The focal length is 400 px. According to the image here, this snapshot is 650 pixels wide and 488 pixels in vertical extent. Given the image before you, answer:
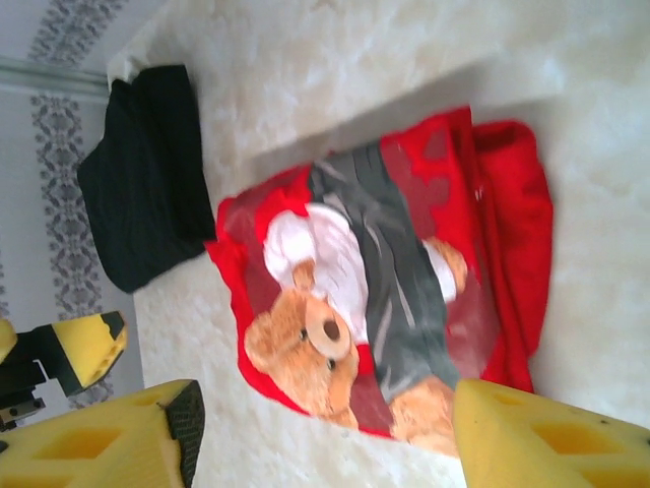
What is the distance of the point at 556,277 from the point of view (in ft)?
0.686

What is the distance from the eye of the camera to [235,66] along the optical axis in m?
0.395

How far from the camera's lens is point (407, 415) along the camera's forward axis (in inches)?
9.41

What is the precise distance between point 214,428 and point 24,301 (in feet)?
1.270

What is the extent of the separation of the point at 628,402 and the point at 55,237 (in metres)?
0.767

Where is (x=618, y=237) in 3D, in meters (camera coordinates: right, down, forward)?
(0.139, -0.005, 0.188)

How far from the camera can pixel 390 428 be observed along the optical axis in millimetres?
253

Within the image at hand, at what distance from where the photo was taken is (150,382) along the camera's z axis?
0.674m

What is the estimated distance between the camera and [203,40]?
0.431 m

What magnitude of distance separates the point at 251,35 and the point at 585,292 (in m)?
0.344

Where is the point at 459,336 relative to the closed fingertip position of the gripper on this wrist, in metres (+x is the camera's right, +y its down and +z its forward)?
(0.070, 0.011, 0.116)

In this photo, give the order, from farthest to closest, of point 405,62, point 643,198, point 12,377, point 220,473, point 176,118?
point 220,473, point 176,118, point 12,377, point 405,62, point 643,198

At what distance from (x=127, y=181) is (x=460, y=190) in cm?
43.4

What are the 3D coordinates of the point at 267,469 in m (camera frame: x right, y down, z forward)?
(-0.063, 0.243, 0.437)

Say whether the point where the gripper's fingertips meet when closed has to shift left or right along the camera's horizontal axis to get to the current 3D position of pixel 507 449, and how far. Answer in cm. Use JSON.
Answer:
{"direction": "right", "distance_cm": 3.1}

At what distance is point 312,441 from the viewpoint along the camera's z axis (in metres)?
0.375

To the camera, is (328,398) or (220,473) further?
(220,473)

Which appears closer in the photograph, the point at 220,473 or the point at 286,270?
the point at 286,270

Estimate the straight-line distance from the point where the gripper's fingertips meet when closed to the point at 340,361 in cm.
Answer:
18.9

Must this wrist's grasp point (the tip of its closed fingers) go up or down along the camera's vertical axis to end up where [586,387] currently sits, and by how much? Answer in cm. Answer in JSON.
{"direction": "down", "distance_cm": 3.7}

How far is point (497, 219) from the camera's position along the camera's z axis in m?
0.214

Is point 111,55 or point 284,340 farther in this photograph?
point 111,55

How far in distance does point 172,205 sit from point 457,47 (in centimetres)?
33.4

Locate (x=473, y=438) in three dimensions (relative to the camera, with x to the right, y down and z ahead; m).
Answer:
(0.031, 0.040, 0.082)

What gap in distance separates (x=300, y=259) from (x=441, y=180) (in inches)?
5.14

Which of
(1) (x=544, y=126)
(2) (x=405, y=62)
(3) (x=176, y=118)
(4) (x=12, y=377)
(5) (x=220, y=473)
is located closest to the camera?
(1) (x=544, y=126)

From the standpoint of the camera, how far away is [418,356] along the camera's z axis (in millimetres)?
225
